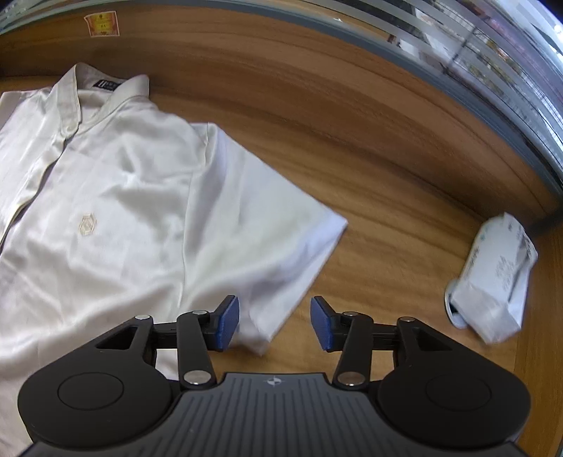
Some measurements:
the spot at pixel <96, 272> z-depth (cm):
16.7
camera depth of the spot at pixel <438, 82> (cm):
18.1
Distance (the spot at pixel <96, 272>, the spot at pixel <54, 274>) (cm):
4.5
further back: the spot at pixel <47, 237> or the spot at pixel <488, 332>:
spot at pixel <488, 332>
further back: the spot at pixel <78, 225> or the spot at pixel <444, 295>:
spot at pixel <444, 295>
estimated depth of the spot at pixel <54, 274> (cm):
15.9
dist the spot at pixel <438, 82> to the spot at pixel <444, 295> (cm):
21.7
